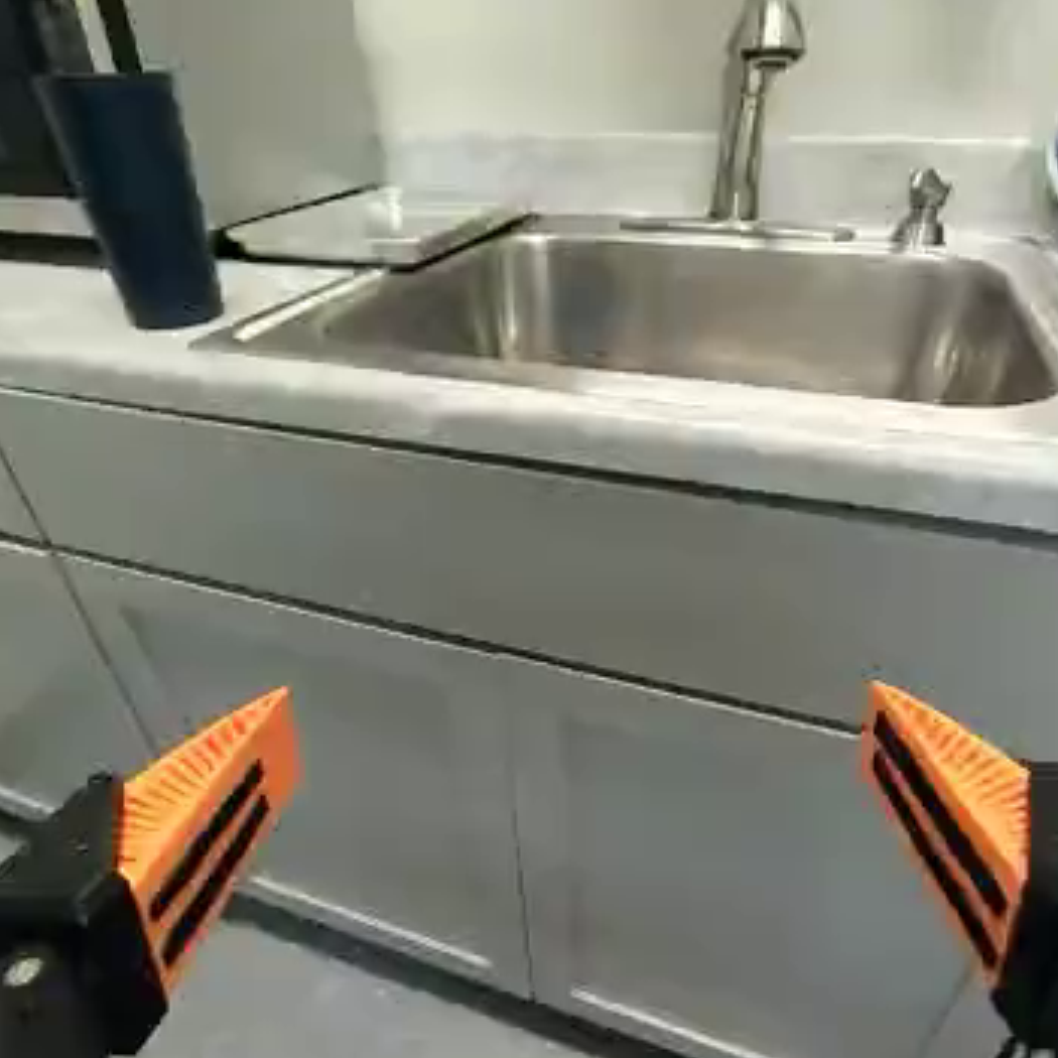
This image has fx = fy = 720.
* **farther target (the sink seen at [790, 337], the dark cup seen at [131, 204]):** sink
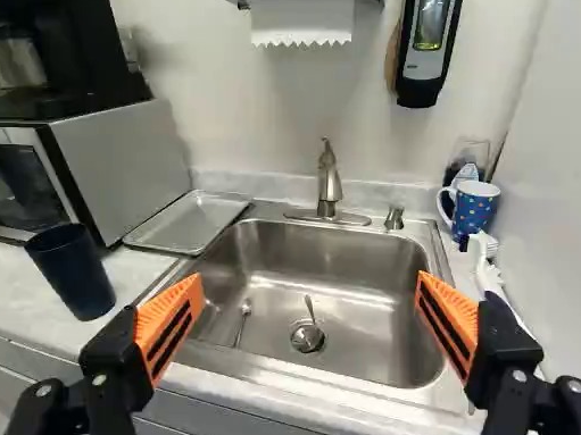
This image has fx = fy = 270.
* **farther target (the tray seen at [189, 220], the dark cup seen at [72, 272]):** tray
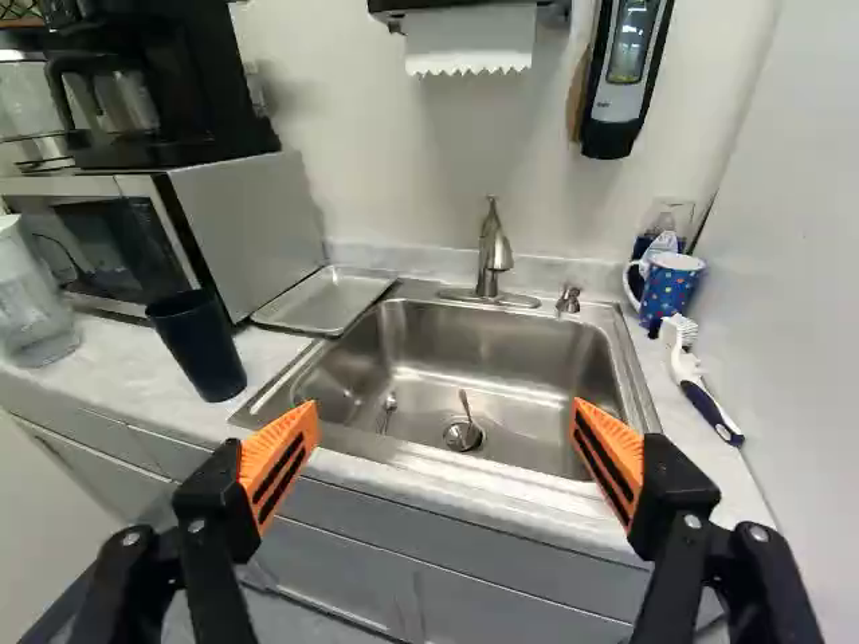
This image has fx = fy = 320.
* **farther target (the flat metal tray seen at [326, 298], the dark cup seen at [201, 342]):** flat metal tray
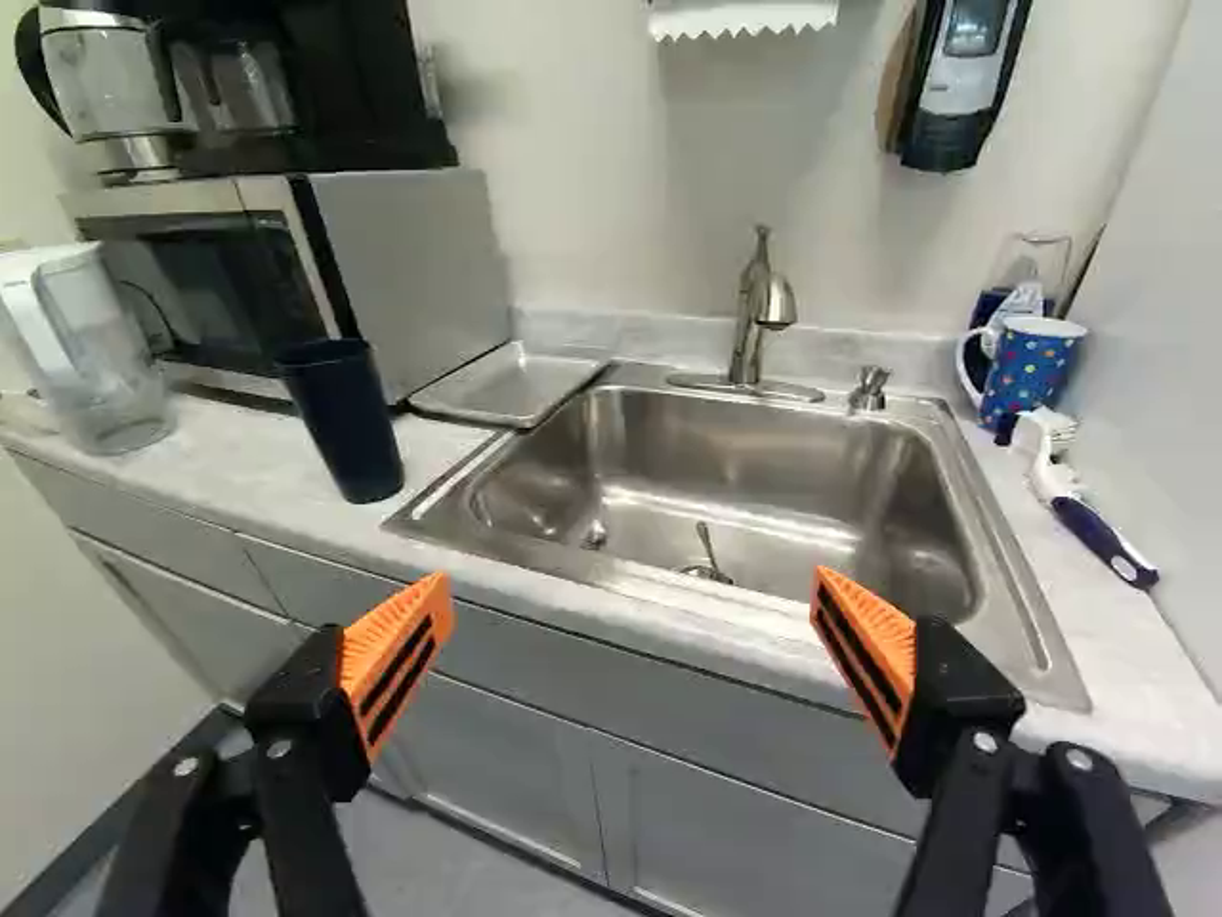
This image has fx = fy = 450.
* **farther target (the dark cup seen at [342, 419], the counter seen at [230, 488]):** counter
